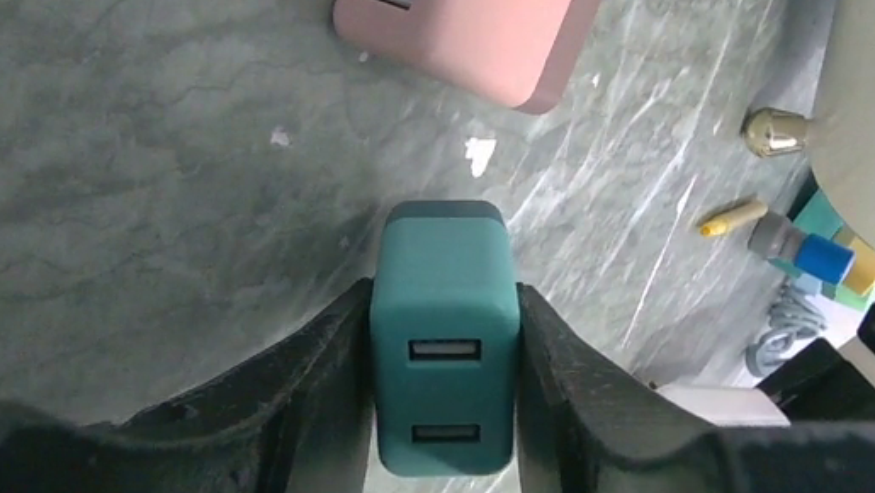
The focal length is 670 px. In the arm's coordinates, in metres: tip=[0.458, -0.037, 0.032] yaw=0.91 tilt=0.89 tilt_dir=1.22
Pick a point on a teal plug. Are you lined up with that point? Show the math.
Teal plug: pixel (444, 306)
Going straight down, the gripper lands at: (396, 251)
Offset right in the picture ≈ -0.023 m, after correcting for the viewing angle (in raw pixels, the point is right of the landing spot)
Offset up in the picture ≈ 0.023 m, after correcting for the viewing angle (in raw pixels, the point is below the landing spot)
Picture right, in the arm's axes = (cos(yaw), sin(yaw)) = (cos(0.91), sin(0.91)) = (0.614, 0.790)
Picture up, in the arm's axes = (-sin(yaw), cos(yaw)) = (-0.790, 0.614)
Move = offset right × picture right + offset up × picture up = -0.023 × (0.614, 0.790) + 0.023 × (-0.790, 0.614) = (-0.032, -0.004) m
Target = tip + move = (0.458, -0.037) + (-0.032, -0.004) = (0.426, -0.041) m
Length of the move = √((-0.032)² + (-0.004)²) = 0.032 m
Lined up (within 0.02 m)? 0.032 ≥ 0.02, so no
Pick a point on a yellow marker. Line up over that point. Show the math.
Yellow marker: pixel (753, 211)
Going straight down, the gripper lands at: (396, 251)
Offset right in the picture ≈ 0.279 m
Offset up in the picture ≈ -0.137 m, after correcting for the viewing angle (in raw pixels, the point is above the landing spot)
Picture right, in the arm's axes = (cos(yaw), sin(yaw)) = (cos(0.91), sin(0.91)) = (0.614, 0.790)
Picture up, in the arm's axes = (-sin(yaw), cos(yaw)) = (-0.790, 0.614)
Move = offset right × picture right + offset up × picture up = 0.279 × (0.614, 0.790) + (-0.137) × (-0.790, 0.614) = (0.280, 0.136) m
Target = tip + move = (0.458, -0.037) + (0.280, 0.136) = (0.738, 0.099) m
Length of the move = √(0.280² + 0.136²) = 0.311 m
Lined up to begin with (within 0.02 m)? 0.311 ≥ 0.02, so no
